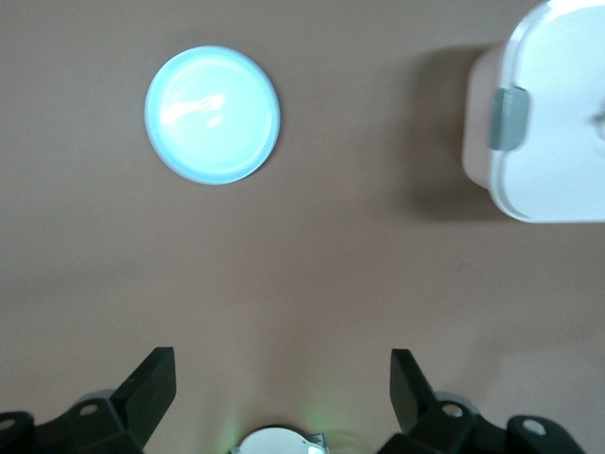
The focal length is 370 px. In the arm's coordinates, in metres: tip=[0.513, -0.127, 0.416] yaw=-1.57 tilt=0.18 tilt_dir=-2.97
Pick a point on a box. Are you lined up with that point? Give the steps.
Box: at (539, 124)
Going straight down, the gripper lands at: (290, 200)
Error right in the image ≈ 0.278 m
Error up in the image ≈ 0.107 m
Image right, in the arm's axes = (cos(yaw), sin(yaw)) = (cos(-1.57), sin(-1.57)) = (0.001, -1.000)
Image up, in the arm's axes = (-sin(yaw), cos(yaw)) = (1.000, 0.001)
Move = error right · image right + error up · image up = 0.278 · (0.001, -1.000) + 0.107 · (1.000, 0.001) = (0.107, -0.278) m
Target = tip + move = (0.513, -0.127) + (0.107, -0.278) = (0.620, -0.405) m
Length of the move = √(0.107² + (-0.278)²) = 0.298 m
Lined up (within 0.02 m)? 0.298 ≥ 0.02, so no
